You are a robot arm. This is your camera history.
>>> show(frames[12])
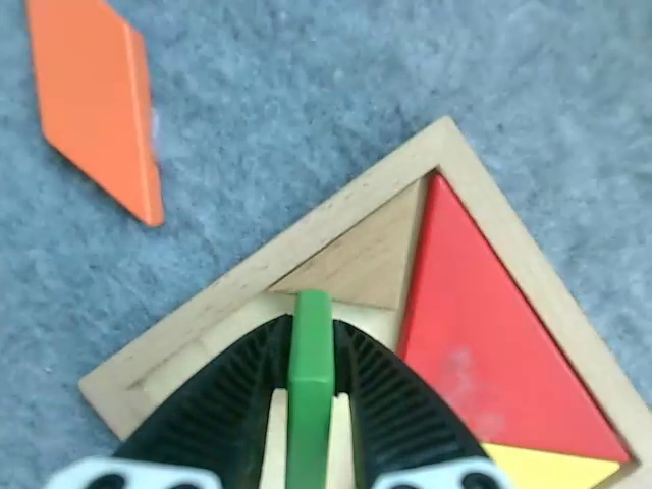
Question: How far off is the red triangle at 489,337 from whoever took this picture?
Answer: 12.1 cm.

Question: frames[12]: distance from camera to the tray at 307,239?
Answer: 11.9 cm.

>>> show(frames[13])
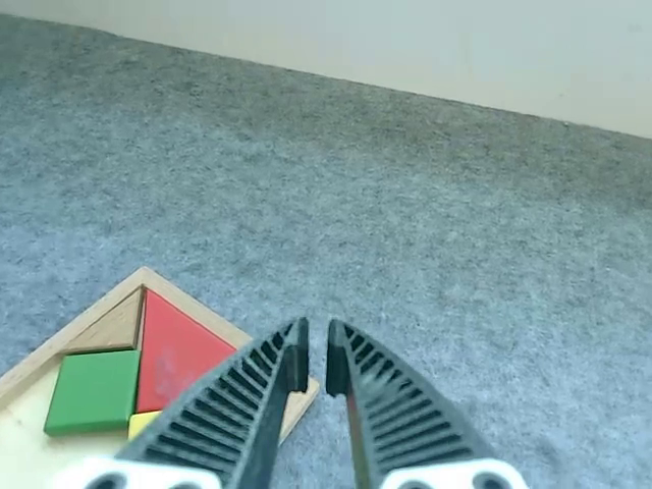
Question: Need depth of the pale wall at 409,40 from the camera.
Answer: 38.7 cm.

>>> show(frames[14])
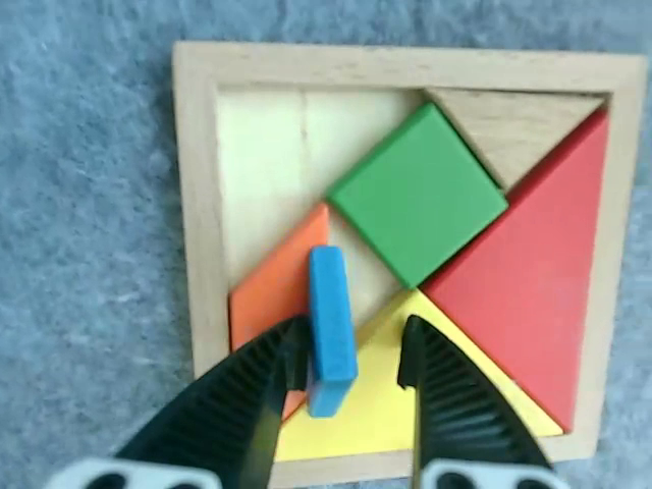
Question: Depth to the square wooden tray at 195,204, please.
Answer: 11.3 cm.

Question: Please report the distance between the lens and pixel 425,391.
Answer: 9.5 cm.

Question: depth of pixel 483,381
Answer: 9.7 cm.

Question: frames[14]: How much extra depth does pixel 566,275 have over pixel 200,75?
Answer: 2.2 cm.

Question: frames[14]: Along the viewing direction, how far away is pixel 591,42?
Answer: 12.6 cm.

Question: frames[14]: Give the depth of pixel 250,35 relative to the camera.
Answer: 11.4 cm.

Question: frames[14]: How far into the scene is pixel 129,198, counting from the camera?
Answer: 11.8 cm.

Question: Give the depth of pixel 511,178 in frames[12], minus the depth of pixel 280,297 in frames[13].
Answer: -13.2 cm.

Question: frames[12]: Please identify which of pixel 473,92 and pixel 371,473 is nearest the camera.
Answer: Pixel 371,473.

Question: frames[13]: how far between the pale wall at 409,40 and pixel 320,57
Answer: 7.9 cm.

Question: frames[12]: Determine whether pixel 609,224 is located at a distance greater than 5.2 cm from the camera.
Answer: Yes.

